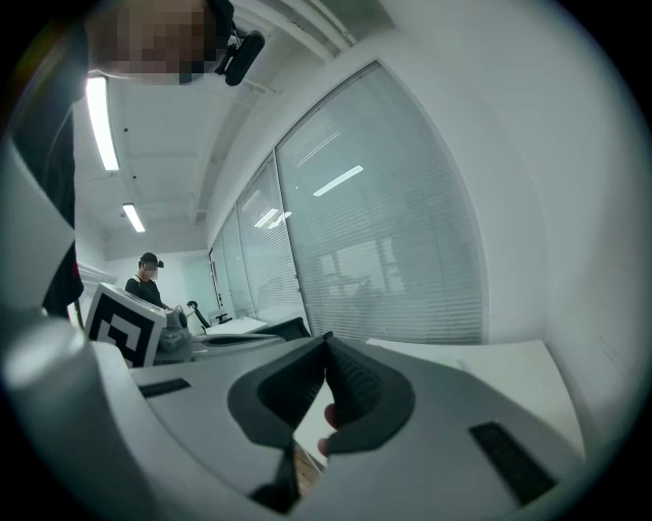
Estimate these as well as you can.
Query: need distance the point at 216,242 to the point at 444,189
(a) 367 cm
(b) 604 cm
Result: a
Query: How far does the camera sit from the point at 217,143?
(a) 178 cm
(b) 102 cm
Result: a
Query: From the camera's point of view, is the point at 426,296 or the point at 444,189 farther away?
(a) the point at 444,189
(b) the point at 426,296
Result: b
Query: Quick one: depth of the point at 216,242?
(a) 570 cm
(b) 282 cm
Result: b
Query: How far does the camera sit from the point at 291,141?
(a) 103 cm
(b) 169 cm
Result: a
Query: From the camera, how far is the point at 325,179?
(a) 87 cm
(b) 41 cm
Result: a
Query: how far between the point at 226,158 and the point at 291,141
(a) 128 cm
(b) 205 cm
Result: b
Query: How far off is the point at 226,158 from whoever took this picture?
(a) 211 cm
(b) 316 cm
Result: a
